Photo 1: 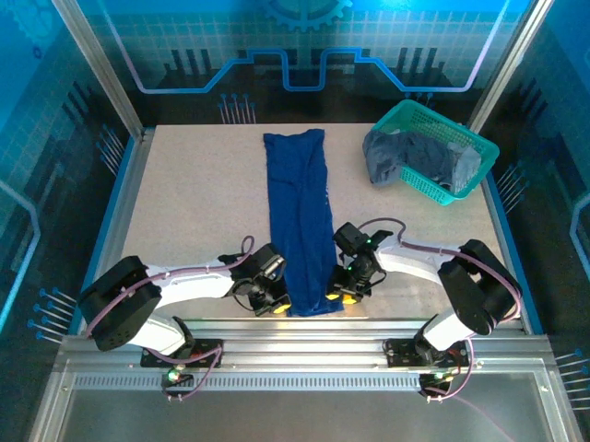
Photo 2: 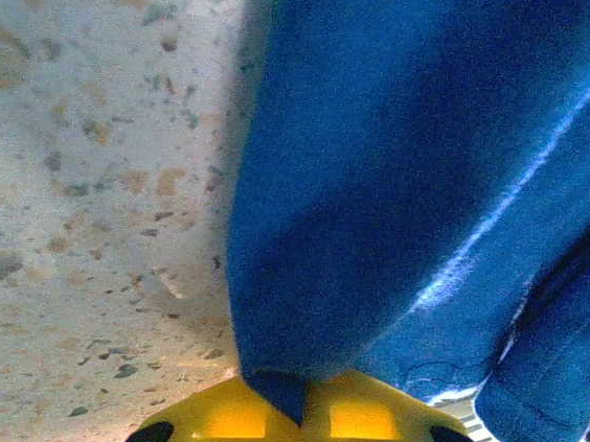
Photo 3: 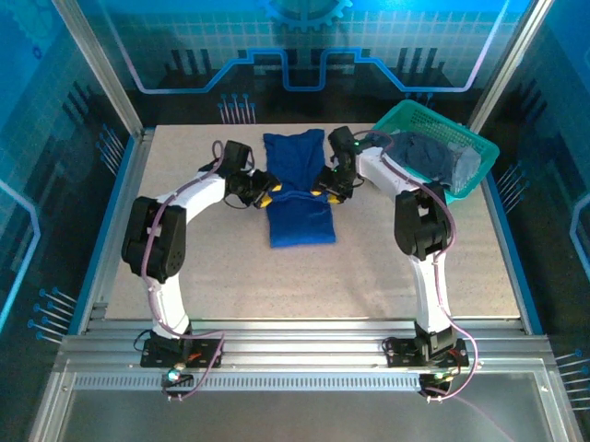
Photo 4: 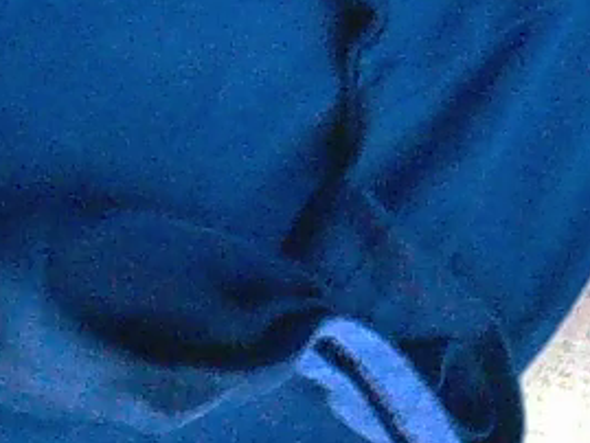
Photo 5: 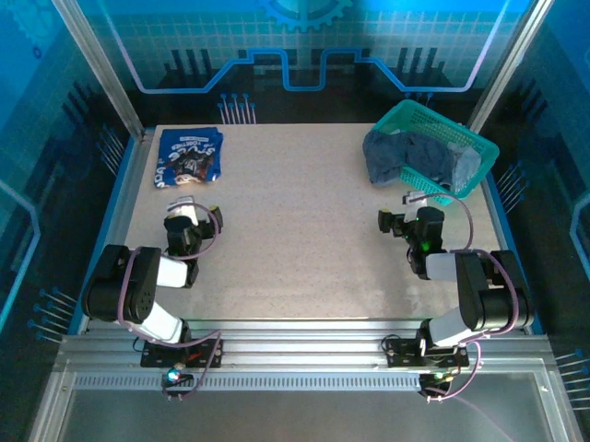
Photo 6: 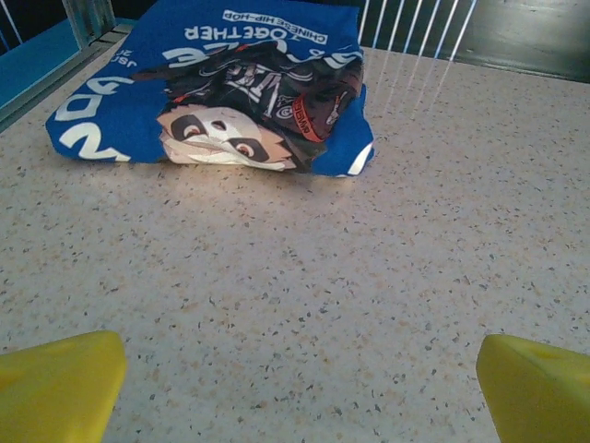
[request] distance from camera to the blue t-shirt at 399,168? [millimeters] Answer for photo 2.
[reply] It's roughly 57 millimeters from the lens.
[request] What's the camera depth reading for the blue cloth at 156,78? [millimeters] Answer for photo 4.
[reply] Close to 153 millimeters.
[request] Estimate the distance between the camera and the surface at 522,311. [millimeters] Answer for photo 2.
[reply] Approximately 120 millimeters.
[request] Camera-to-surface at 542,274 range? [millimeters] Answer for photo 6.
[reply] About 210 millimeters from the camera.
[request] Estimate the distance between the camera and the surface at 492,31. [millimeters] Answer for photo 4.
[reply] 198 millimeters, roughly.
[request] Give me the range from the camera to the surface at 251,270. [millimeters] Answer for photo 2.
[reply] Approximately 65 millimeters.
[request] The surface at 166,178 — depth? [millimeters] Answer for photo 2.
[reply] Somewhere near 52 millimeters.
